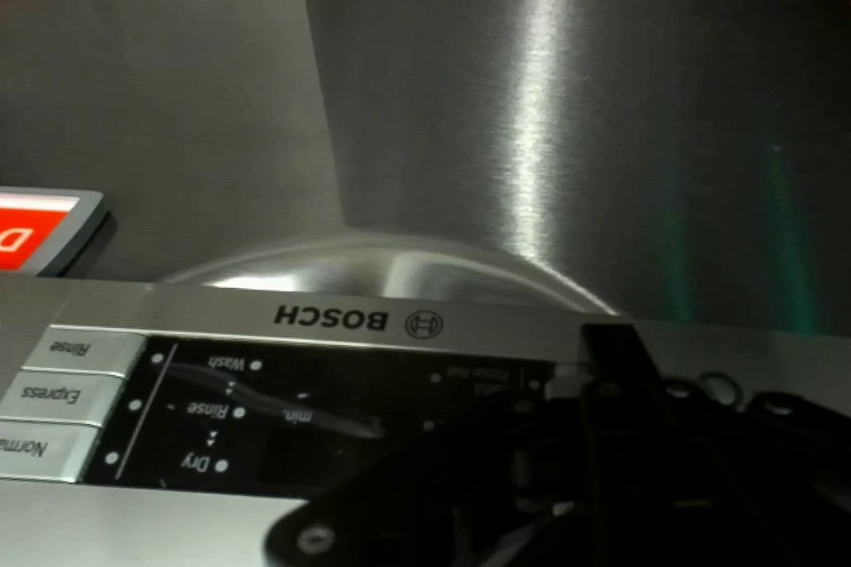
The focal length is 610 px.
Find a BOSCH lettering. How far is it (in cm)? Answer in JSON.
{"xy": [293, 314], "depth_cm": 18.3}
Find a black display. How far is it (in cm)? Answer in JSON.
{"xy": [248, 417], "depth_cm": 16.3}
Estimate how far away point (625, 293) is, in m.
0.23
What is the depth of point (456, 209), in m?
0.26
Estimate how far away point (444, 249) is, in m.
0.24
